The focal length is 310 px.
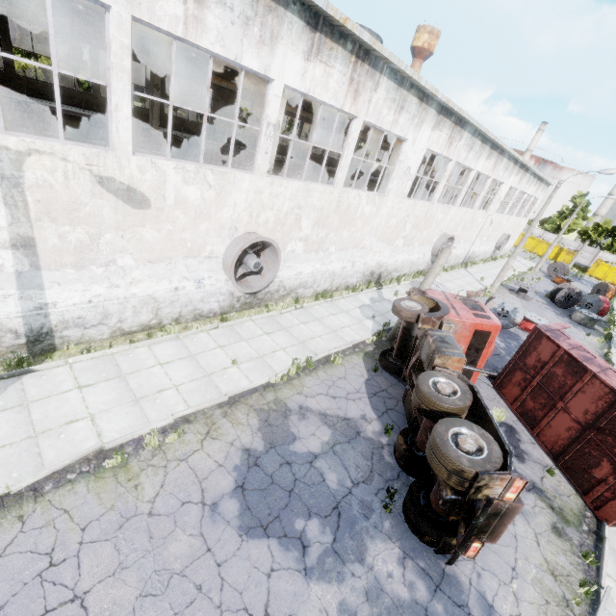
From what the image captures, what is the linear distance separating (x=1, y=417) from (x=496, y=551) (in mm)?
11510

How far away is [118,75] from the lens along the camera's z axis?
21.5ft

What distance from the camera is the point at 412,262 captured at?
73.4ft

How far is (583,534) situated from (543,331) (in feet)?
20.5

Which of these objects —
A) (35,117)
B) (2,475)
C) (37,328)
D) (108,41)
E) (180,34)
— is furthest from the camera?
(35,117)

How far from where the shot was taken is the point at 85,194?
722 centimetres

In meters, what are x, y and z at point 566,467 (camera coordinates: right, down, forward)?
(8.21, 5.06, 9.78)

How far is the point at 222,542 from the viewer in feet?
19.2

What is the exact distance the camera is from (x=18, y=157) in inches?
243

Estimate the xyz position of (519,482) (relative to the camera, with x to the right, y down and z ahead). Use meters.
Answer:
(3.77, 3.12, 5.50)

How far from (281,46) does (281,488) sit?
11.4 meters

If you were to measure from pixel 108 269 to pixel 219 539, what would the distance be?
7129mm

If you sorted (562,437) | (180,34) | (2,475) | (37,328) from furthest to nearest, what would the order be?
(562,437)
(37,328)
(180,34)
(2,475)

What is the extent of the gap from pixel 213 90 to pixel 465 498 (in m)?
29.9

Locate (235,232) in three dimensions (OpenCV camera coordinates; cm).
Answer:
(-250, -260, 1062)

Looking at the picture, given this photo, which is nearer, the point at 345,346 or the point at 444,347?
the point at 444,347

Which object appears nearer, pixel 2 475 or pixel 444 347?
pixel 2 475

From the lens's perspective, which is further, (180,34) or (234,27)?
(234,27)

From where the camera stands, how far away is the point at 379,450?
342 inches

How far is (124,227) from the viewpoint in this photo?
8164 mm

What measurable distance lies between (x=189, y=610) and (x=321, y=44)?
1363cm

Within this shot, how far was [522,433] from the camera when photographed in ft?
36.2

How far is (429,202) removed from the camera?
19641 millimetres
